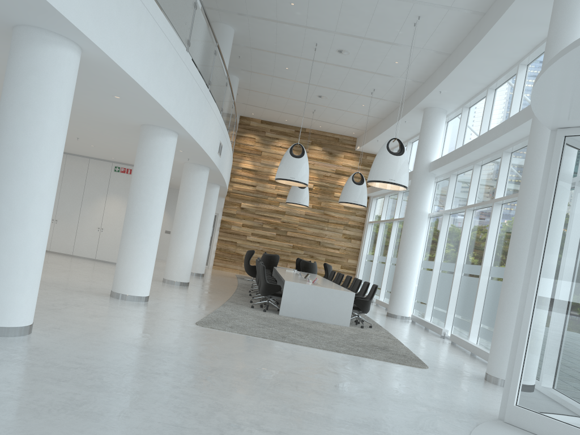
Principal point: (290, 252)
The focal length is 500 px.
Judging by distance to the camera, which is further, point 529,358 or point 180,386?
point 529,358

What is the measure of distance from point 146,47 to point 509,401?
5.96 metres

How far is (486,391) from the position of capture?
668 cm

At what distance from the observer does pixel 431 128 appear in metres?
14.4

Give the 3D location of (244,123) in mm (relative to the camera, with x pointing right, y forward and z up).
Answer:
(-1964, 21639, 5537)

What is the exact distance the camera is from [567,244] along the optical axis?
5.05 meters

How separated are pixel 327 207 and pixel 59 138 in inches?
669

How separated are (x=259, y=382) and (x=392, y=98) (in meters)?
13.0

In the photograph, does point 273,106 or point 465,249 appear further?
point 273,106

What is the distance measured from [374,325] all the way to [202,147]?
555 centimetres

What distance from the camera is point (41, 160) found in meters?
5.09

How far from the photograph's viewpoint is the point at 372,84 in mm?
15041

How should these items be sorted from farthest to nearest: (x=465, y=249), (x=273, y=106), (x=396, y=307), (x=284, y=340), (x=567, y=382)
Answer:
(x=273, y=106) → (x=396, y=307) → (x=465, y=249) → (x=284, y=340) → (x=567, y=382)

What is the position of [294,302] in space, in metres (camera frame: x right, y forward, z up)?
(0.09, 10.45, -1.04)

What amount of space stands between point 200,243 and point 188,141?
7.06m

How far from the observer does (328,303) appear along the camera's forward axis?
1049cm

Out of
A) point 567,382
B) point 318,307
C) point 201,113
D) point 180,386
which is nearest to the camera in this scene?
point 180,386

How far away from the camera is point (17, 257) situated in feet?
16.6

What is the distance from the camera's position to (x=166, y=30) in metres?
6.92

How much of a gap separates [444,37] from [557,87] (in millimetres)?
7916

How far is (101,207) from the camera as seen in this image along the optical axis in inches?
604

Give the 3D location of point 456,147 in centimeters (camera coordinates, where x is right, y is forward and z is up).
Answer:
(454, 1367, 285)

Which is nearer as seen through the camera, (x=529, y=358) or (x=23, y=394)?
(x=23, y=394)
